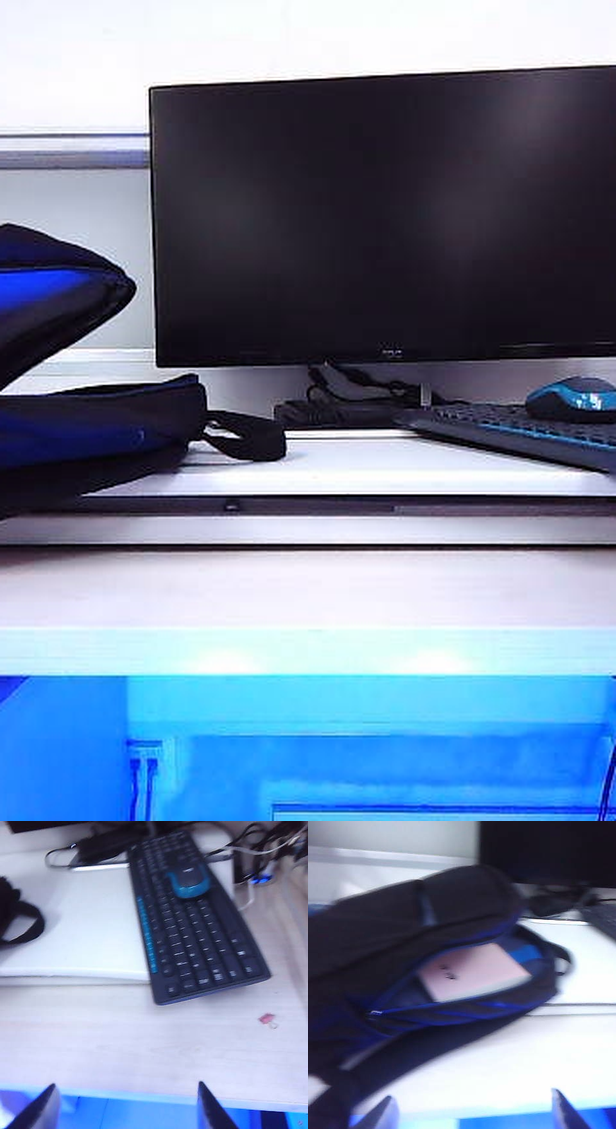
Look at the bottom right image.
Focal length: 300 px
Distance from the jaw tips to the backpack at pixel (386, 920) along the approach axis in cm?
35.8
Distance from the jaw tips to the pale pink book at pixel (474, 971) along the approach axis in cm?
35.9
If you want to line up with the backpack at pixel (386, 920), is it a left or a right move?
left
